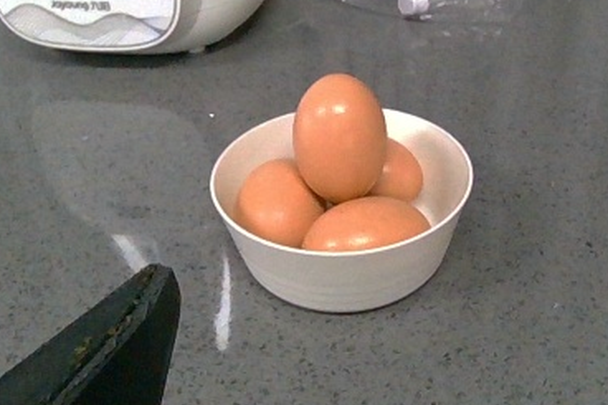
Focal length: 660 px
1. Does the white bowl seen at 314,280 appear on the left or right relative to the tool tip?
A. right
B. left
B. left
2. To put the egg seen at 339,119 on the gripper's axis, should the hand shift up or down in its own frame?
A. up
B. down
B. down
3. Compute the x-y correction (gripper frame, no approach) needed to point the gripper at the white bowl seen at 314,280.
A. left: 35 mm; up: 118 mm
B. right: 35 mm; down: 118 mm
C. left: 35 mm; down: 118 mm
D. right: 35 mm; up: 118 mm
C. left: 35 mm; down: 118 mm
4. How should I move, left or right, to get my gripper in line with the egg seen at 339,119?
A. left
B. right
A. left
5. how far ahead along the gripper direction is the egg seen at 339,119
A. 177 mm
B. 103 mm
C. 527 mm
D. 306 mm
A. 177 mm
